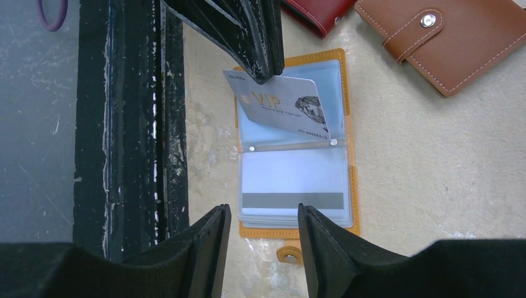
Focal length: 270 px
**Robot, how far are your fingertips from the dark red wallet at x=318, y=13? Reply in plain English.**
I'd put it at 17.6 centimetres.

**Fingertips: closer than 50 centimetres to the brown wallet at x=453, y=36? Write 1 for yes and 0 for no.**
1

